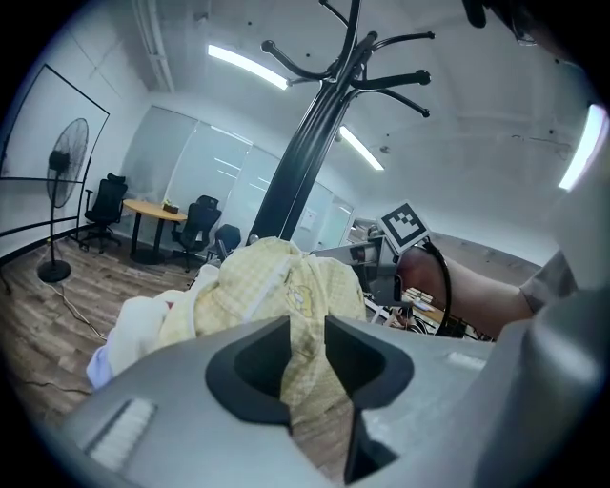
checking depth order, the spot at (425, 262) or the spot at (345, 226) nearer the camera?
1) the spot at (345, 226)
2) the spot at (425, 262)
2)
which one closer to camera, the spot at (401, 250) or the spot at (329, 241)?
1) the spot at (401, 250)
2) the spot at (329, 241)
1)
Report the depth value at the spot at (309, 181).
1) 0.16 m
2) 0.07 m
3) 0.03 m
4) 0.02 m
1)
